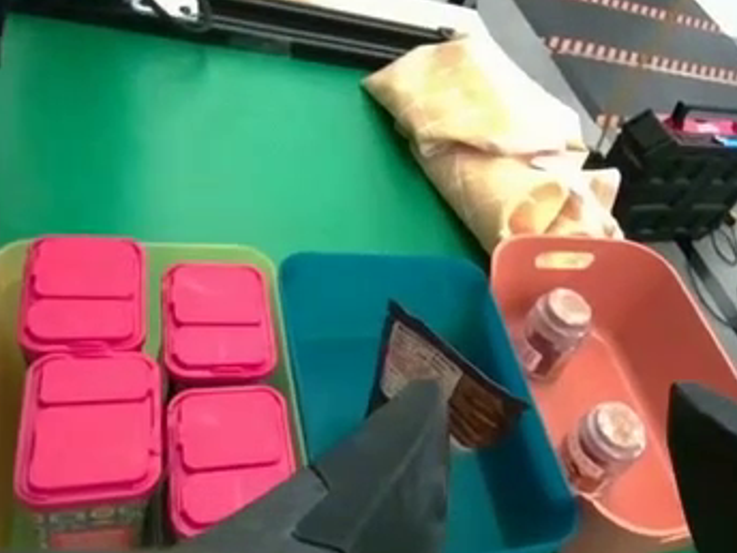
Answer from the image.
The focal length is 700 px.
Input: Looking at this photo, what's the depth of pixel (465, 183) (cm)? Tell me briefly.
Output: Looking through the camera, pixel (465, 183) is about 55.0 centimeters away.
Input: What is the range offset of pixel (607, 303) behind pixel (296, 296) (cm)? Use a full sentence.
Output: Measured from the camera, pixel (607, 303) sits behind pixel (296, 296) by 7.2 centimeters.
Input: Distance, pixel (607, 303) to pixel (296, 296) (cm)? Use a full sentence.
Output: In the real scene, pixel (607, 303) and pixel (296, 296) are separated by 22.7 centimeters, point to point.
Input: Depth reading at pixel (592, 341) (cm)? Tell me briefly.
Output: Looking through the camera, pixel (592, 341) is about 50.1 centimeters away.
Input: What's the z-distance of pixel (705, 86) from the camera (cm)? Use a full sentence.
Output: As far as I can tell, pixel (705, 86) is 299.9 centimeters from the camera.
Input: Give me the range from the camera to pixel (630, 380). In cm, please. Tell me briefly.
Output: The depth of pixel (630, 380) is 47.8 centimeters.
